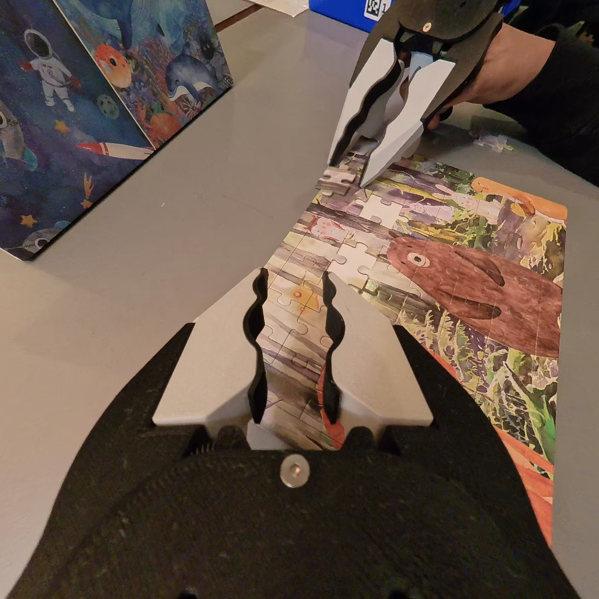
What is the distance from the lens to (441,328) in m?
0.181

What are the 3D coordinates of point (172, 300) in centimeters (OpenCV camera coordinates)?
(-9.2, 0.1, 18.2)

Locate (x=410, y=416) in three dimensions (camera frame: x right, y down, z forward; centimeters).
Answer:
(2.8, 3.0, 6.4)

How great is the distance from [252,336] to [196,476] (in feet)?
0.148

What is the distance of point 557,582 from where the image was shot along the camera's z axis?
0.041m

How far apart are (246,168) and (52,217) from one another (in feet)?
0.535

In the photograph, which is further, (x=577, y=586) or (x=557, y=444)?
(x=557, y=444)

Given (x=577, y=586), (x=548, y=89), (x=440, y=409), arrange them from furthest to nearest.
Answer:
(x=548, y=89)
(x=577, y=586)
(x=440, y=409)

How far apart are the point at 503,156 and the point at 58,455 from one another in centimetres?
45.1

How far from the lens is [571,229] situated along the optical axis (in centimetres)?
23.0

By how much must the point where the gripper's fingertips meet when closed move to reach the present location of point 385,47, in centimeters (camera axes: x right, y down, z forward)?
(7.2, -19.6, 5.7)

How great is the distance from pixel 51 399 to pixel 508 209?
15.23 inches

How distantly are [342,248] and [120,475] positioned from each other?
190mm

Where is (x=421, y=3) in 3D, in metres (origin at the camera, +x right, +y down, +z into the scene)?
(0.093, -0.226, 0.192)

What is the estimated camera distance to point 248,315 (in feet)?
0.325

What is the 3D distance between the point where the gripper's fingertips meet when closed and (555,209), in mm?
271

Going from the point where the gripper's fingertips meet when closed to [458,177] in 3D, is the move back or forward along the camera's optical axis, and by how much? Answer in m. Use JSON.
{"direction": "forward", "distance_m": 0.103}

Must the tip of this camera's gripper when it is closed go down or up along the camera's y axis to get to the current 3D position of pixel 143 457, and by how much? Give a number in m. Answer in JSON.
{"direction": "down", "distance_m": 0.049}

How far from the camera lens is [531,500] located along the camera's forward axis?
138 mm

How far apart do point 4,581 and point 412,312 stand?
0.852 ft

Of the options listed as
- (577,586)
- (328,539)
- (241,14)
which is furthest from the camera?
(241,14)

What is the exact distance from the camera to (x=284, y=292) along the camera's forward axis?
0.189 meters

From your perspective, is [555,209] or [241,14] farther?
[241,14]

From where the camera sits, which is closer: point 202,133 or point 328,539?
point 328,539

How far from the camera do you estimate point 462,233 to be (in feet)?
0.727

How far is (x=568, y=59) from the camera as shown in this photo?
218 mm

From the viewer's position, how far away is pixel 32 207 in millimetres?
184
